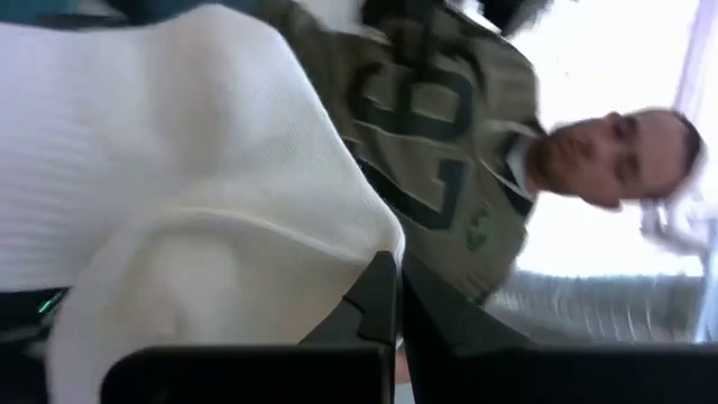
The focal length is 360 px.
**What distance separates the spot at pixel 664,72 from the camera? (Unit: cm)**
148.5 cm.

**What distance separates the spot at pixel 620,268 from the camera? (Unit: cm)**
151.9 cm.

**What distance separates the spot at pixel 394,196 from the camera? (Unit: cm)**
49.2 cm.

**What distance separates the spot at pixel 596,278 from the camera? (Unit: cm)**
152.4 cm.

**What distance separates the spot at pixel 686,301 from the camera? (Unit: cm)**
147.8 cm.

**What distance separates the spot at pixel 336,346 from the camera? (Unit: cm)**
3.6 cm.

